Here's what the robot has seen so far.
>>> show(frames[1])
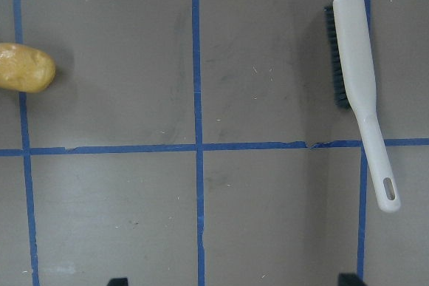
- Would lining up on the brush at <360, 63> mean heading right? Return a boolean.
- true
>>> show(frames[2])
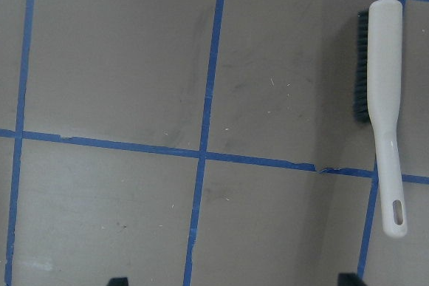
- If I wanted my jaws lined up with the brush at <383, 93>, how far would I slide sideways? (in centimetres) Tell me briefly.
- 19.5 cm right, more or less.
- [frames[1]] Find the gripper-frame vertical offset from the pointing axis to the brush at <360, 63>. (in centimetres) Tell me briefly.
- Jog 15.0 cm up.
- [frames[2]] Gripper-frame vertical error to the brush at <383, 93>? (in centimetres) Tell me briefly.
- You need 11.1 cm up.
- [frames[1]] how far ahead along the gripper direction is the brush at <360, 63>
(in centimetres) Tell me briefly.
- 28.6 cm or so.
